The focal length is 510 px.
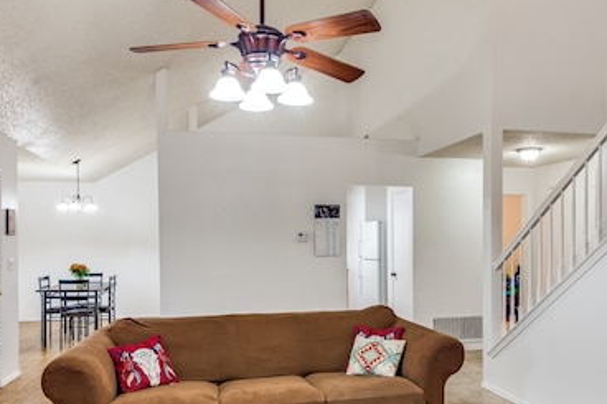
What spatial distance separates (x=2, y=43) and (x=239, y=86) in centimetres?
160

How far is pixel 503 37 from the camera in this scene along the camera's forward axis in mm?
4517

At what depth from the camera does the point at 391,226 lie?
6.77 m

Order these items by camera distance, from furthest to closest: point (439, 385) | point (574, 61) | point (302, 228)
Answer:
point (302, 228), point (574, 61), point (439, 385)

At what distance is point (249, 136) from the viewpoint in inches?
222

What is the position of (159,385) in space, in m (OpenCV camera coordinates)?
(-0.93, 1.18, 3.17)

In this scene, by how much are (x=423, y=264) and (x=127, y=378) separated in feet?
12.5

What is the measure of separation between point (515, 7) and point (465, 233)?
8.41 feet

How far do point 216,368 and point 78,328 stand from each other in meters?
4.71

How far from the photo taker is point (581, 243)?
493cm

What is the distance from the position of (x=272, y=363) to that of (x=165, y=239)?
2339 mm

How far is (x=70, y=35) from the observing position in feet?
12.0

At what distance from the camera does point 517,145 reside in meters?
5.27

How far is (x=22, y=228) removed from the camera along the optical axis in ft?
28.8

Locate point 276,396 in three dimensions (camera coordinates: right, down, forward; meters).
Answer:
(-0.16, 1.18, 2.96)

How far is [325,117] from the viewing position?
8165mm

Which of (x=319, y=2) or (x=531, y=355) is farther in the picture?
(x=319, y=2)

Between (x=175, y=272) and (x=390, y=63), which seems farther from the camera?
(x=390, y=63)

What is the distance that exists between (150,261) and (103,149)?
8.78ft

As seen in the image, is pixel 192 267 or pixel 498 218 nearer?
pixel 498 218

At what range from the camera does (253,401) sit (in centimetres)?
292

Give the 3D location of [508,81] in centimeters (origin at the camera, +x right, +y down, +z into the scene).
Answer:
(181, -104, 451)

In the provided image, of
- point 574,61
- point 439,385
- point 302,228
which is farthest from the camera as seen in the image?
point 302,228
